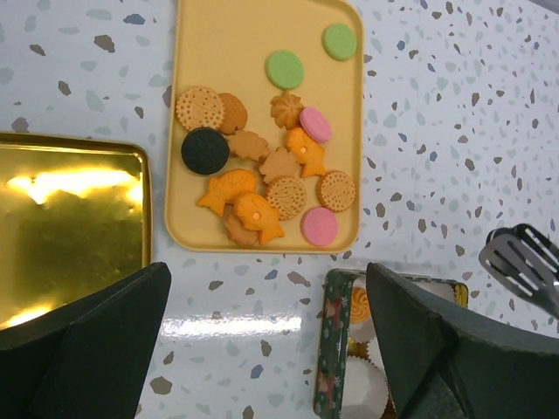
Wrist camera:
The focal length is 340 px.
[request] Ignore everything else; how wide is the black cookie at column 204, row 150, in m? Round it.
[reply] 0.05
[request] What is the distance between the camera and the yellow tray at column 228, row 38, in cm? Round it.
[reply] 37
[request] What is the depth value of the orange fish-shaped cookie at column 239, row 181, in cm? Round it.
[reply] 34
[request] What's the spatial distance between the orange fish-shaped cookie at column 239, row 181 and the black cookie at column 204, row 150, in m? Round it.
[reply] 0.05
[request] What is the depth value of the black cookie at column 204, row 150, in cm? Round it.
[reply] 33
